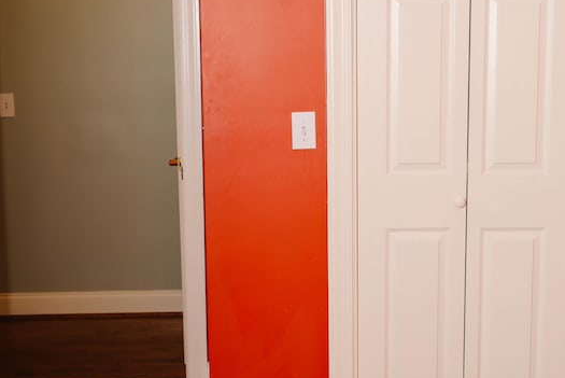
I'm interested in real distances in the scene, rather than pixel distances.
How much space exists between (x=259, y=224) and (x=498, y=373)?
0.92m

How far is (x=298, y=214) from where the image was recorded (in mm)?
2664

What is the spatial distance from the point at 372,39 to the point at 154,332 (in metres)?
2.14

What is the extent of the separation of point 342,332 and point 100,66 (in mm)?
2133

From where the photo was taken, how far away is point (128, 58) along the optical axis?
4143mm

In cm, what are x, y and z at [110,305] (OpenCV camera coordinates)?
(-91, 61, 433)

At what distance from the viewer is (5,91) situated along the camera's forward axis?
13.7 feet

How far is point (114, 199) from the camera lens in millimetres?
4258

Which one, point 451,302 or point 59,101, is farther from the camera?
point 59,101

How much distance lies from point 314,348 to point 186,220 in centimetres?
81

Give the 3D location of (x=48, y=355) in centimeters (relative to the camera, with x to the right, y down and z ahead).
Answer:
(-107, 76, 377)

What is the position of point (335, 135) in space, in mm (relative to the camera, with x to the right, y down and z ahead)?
(166, -170, 2604)

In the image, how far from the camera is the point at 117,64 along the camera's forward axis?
163 inches

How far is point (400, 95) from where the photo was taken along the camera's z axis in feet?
8.44

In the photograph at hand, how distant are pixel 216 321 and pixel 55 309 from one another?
1897 mm

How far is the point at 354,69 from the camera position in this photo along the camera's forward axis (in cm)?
256

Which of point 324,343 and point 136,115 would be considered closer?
point 324,343

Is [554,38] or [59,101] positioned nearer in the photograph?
[554,38]

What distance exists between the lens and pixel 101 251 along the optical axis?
4291 millimetres

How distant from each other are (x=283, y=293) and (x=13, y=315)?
2.17m

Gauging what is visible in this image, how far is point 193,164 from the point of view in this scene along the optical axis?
3184mm
